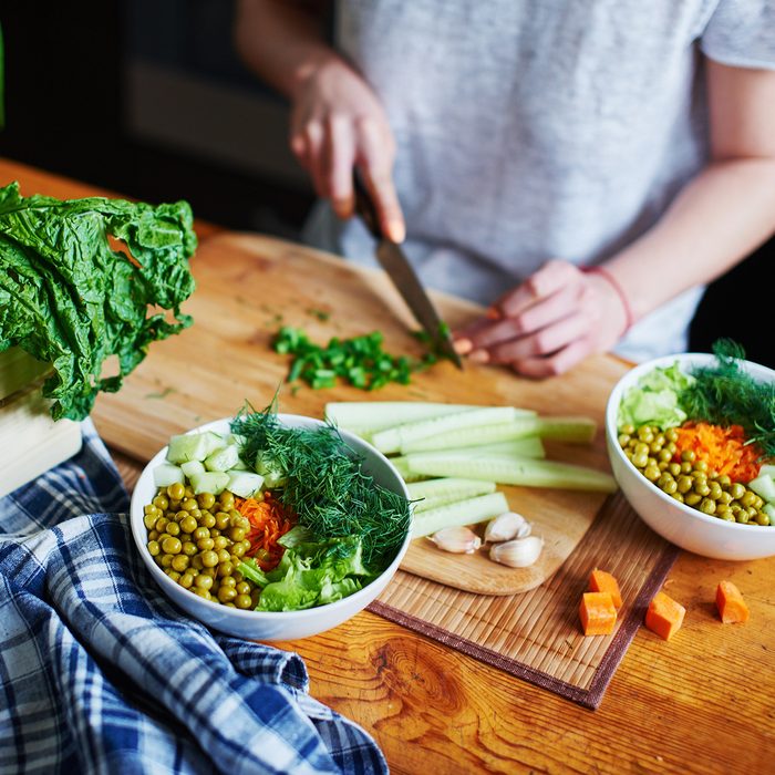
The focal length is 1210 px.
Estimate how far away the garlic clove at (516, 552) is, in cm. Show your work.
Edges: (489, 557), (543, 544)
Actual size ~ 3.2 cm
Size in the image = sqrt((543 - 489)**2 + (557 - 544)**2) = 56 px
Distance from the camera = focal length * actual size / size in the image = 1210 * 3.2 / 56 = 69.1 cm
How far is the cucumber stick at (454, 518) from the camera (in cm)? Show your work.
Edges: (411, 528), (508, 502)
Actual size ~ 5.9 cm
Size in the image = sqrt((508 - 411)**2 + (528 - 502)**2) = 100 px
Distance from the camera = focal length * actual size / size in the image = 1210 * 5.9 / 100 = 71.4 cm
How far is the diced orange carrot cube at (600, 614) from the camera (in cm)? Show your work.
Edges: (597, 592), (597, 635)
Actual size ~ 2.4 cm
Size in the image = 635 - 592 = 43 px
Distance from the camera = focal length * actual size / size in the image = 1210 * 2.4 / 43 = 67.5 cm
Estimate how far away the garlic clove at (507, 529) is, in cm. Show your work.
Edges: (484, 539), (531, 526)
Actual size ~ 2.9 cm
Size in the image = sqrt((531 - 484)**2 + (539 - 526)**2) = 49 px
Distance from the camera = focal length * actual size / size in the image = 1210 * 2.9 / 49 = 71.6 cm
